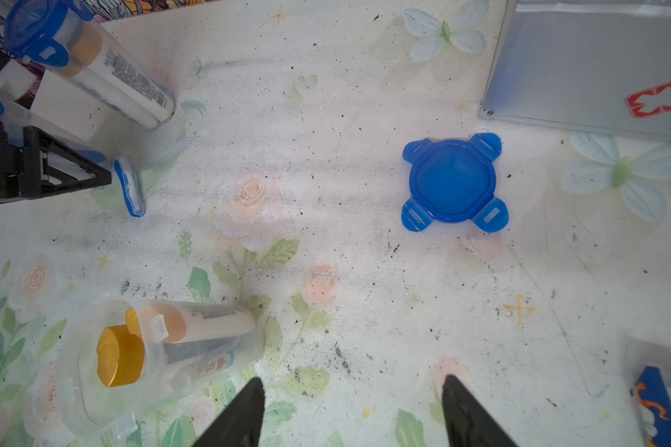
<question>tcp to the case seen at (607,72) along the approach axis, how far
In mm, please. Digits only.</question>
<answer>172</answer>
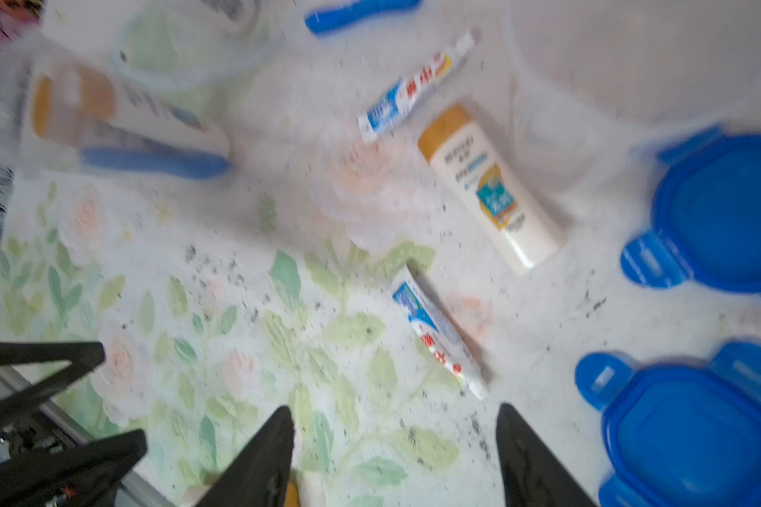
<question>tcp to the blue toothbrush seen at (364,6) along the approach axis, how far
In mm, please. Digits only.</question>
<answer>252</answer>
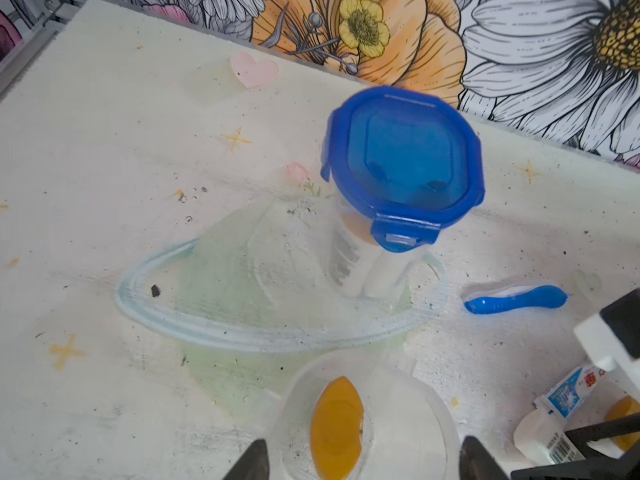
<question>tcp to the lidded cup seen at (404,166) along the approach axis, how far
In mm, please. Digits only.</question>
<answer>113</answer>
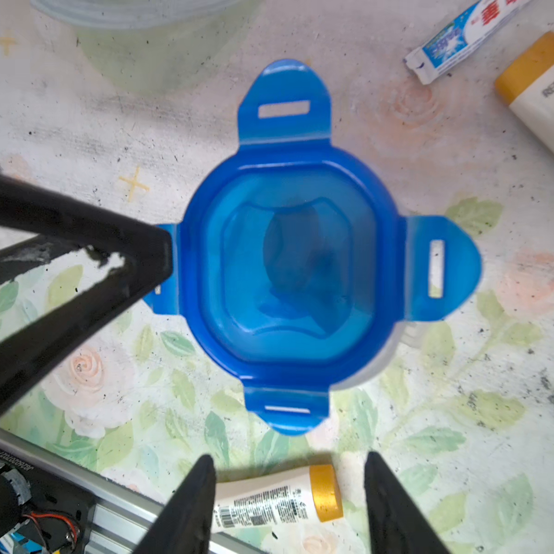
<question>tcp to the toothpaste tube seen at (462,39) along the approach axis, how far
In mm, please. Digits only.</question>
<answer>207</answer>
